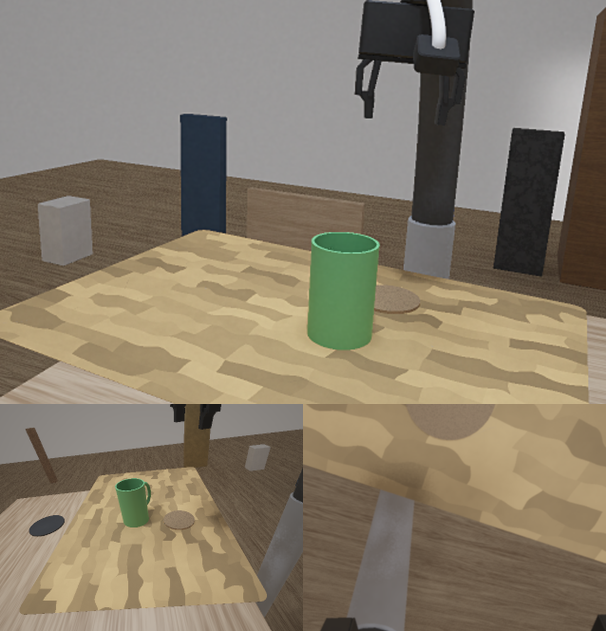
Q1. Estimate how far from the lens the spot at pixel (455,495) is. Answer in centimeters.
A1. 35.5 cm

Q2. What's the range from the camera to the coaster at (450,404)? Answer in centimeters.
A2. 29.3 cm

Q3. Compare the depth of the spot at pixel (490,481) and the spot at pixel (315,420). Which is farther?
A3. the spot at pixel (490,481)

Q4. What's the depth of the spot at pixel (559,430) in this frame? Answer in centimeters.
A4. 31.9 cm

